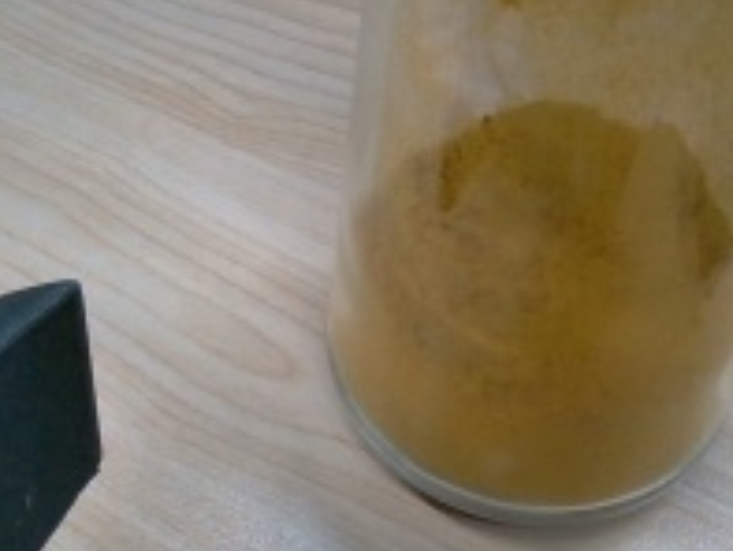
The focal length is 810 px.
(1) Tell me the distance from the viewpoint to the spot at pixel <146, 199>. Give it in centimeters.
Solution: Around 12.9 centimeters.
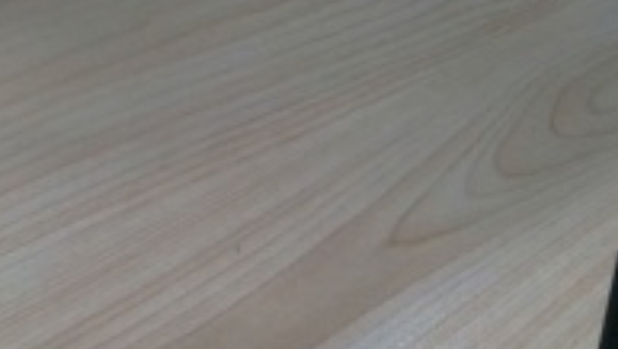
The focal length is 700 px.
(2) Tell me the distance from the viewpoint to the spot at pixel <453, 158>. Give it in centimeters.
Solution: Around 29.5 centimeters.
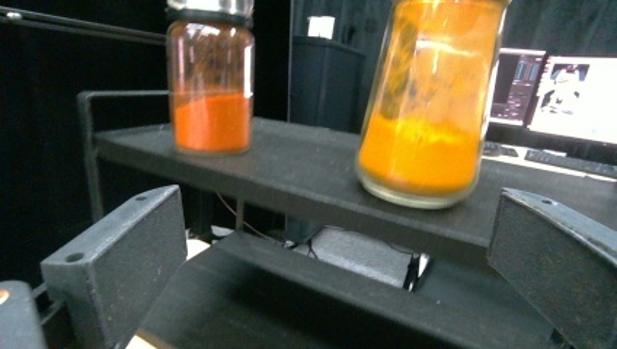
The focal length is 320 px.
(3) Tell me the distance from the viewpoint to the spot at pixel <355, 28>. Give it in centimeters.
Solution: Around 215.8 centimeters.
